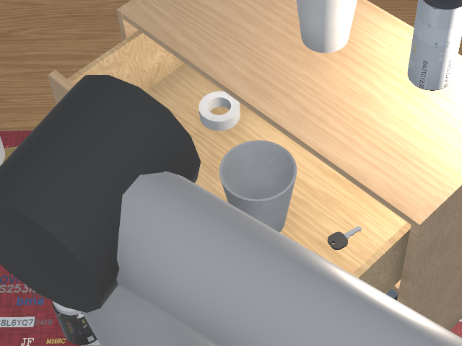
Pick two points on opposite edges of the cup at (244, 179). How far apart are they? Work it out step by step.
Real span ≈ 8.8 cm
Edges: (219, 173), (291, 191)
Apparent span = √((291 - 219)² + (191 - 173)²) = 74 px
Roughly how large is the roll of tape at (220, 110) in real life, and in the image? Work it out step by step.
Real span ≈ 5.4 cm
Edges: (199, 113), (239, 108)
Apparent span = √((239 - 199)² + (113 - 108)²) = 40 px
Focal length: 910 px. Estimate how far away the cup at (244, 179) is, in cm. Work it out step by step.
Depth = focal length × real span / apparent span = 910 × 8.8 / 74 = 108.2 cm
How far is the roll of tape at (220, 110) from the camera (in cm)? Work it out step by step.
Depth = focal length × real span / apparent span = 910 × 5.4 / 40 = 122.8 cm
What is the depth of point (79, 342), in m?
1.354
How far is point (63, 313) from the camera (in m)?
1.293
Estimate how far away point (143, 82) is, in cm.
126.0
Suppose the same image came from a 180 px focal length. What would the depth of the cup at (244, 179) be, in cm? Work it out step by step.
Depth = focal length × real span / apparent span = 180 × 8.8 / 74 = 21.4 cm
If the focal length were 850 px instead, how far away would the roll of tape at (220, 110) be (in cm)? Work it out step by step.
Depth = focal length × real span / apparent span = 850 × 5.4 / 40 = 114.8 cm
